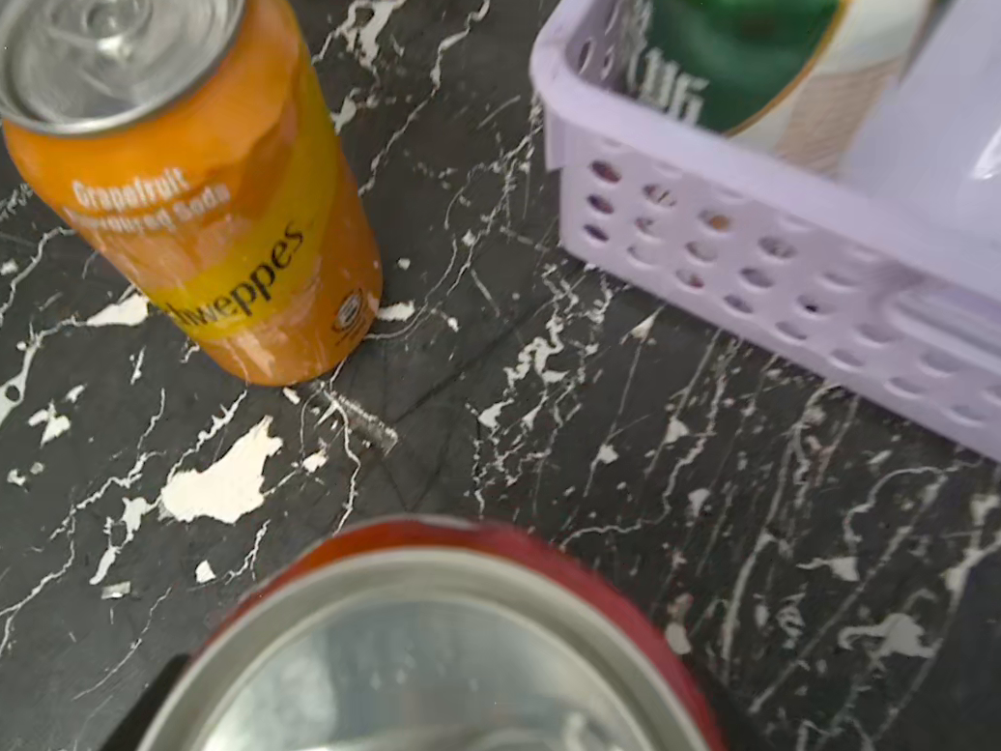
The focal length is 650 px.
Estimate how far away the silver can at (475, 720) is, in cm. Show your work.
Actual size ≈ 5.7 cm
Edge pixels: (155, 720), (692, 720)
Size in pixels = 692 - 155 = 537 px
Distance = focal length × actual size / size in pixels = 650 × 5.7 / 537 = 6.9 cm
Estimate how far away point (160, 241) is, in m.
0.134
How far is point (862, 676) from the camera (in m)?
0.166
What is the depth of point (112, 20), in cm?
12.7
